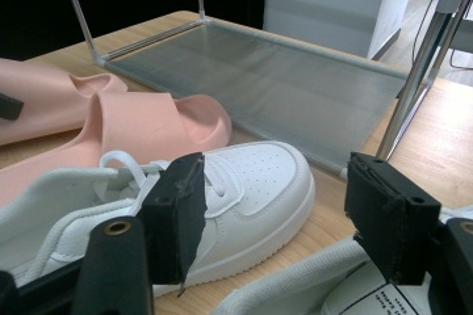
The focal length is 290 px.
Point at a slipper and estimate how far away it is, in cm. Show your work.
Pixel: (55, 93)
Edges: (38, 65), (53, 133)
Size in pixels = √((53 - 38)² + (133 - 65)²) = 70 px
Real size ≈ 7.8 cm
Distance from the camera = focal length · real size / size in pixels = 290 · 7.8 / 70 = 32.3 cm
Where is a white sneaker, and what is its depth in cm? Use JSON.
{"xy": [30, 236], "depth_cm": 19.2}
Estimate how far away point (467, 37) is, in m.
1.394
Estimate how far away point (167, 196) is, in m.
0.072
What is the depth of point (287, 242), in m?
0.234
